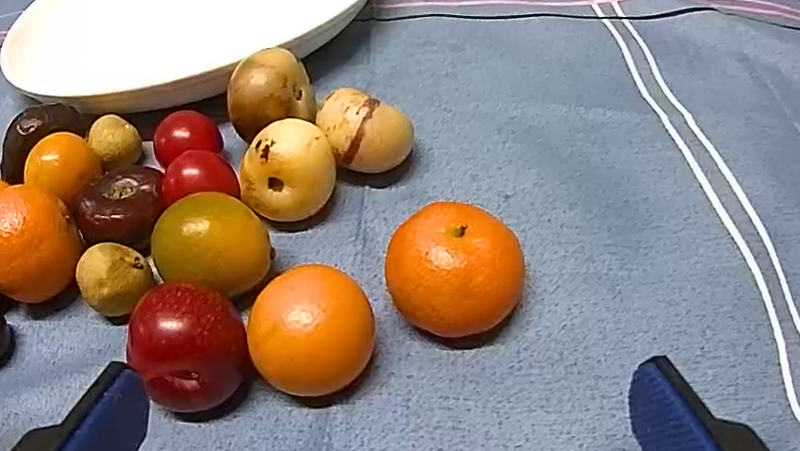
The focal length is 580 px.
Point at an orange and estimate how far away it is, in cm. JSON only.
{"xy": [453, 266], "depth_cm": 16.7}
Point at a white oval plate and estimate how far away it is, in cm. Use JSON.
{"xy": [150, 27], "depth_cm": 35.9}
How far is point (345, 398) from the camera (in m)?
0.166
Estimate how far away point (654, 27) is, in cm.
31.9
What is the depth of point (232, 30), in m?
0.339
